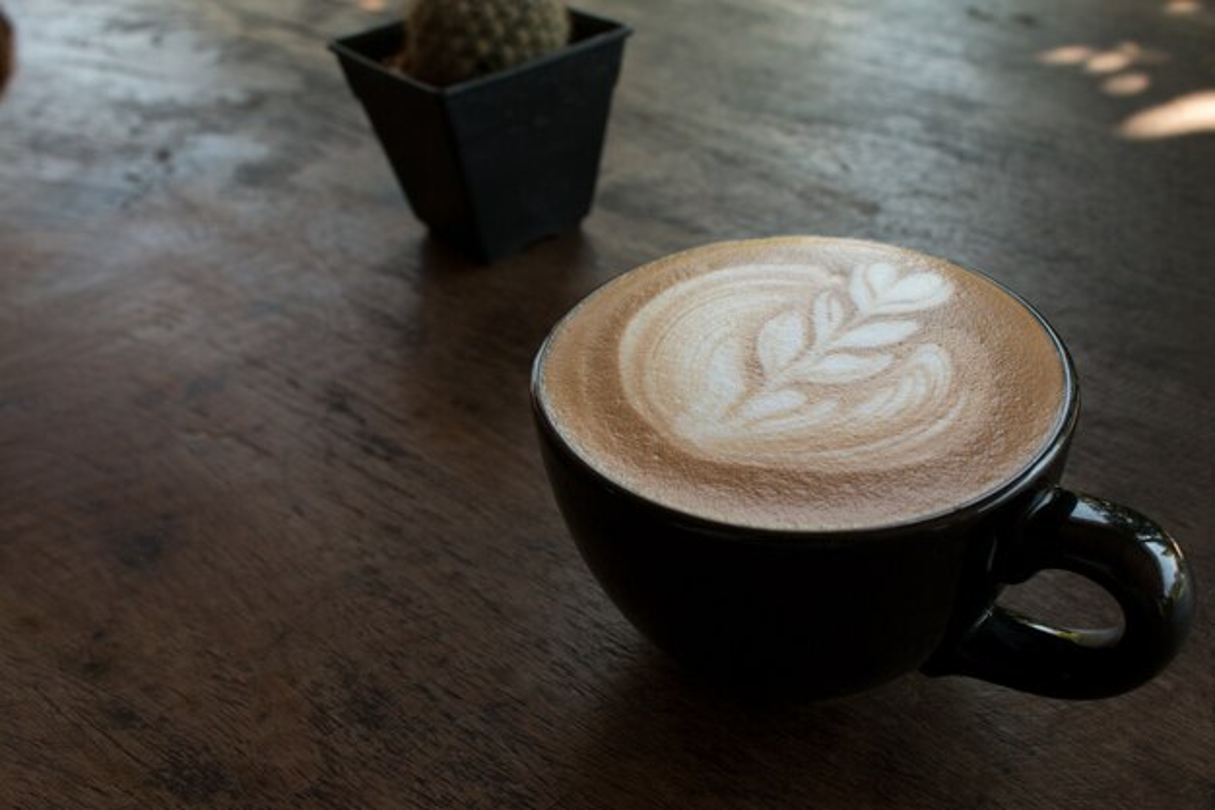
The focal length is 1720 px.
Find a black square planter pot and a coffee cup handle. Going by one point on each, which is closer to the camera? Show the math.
Black square planter pot: at (493, 136), depth: about 51.0 cm
Coffee cup handle: at (1107, 566), depth: about 29.9 cm
Compare the depths: 29.9 < 51.0
Closer to the camera: coffee cup handle
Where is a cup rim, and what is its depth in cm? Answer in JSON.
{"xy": [831, 535], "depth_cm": 28.9}
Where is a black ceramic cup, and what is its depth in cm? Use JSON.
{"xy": [882, 585], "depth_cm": 29.7}
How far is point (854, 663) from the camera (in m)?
0.314
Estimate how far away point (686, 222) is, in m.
0.527
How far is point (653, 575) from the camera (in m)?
0.310
